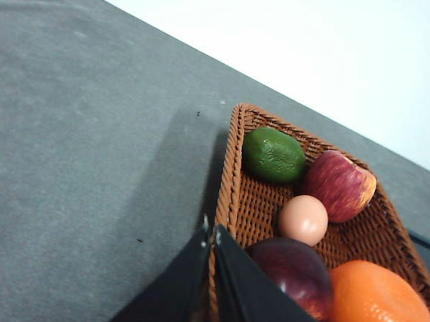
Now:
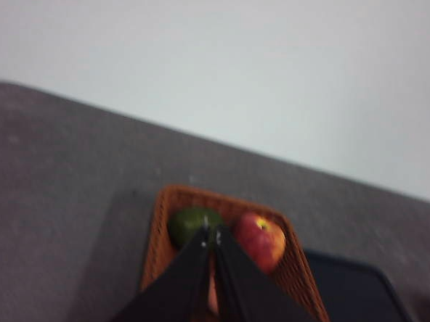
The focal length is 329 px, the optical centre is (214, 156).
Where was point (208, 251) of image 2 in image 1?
on the gripper
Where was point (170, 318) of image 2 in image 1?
on the gripper
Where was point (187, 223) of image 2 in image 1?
[265, 142]
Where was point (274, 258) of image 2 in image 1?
[362, 201]
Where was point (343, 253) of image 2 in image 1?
[416, 229]
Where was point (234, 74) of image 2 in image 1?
[320, 16]
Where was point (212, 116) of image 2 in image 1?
[283, 63]
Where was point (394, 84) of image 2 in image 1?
out of view
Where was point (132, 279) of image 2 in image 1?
[196, 190]
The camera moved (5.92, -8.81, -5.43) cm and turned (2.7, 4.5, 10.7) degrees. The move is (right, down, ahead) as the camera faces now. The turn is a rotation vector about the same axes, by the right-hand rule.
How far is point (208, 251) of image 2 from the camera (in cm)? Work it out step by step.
Same point in image 1: it moves with the camera, so can't triangulate
Depth ≈ 10.6 cm
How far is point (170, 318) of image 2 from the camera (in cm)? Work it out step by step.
Same point in image 1: it moves with the camera, so can't triangulate
Depth ≈ 7.1 cm
